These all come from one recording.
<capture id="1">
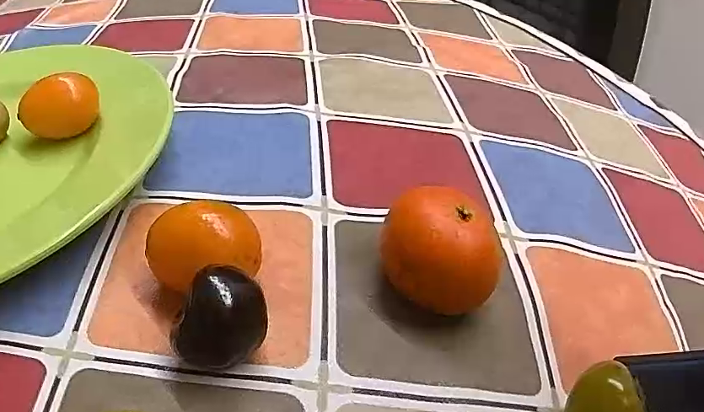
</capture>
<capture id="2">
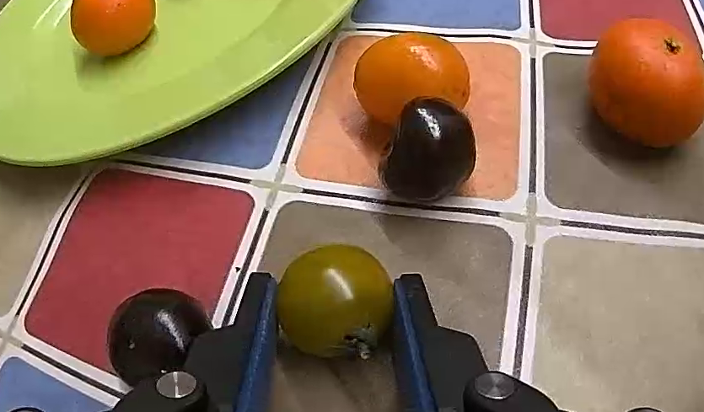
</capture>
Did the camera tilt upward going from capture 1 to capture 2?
no

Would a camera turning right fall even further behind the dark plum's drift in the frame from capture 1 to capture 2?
no

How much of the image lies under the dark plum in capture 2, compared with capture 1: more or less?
more

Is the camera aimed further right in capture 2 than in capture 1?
no

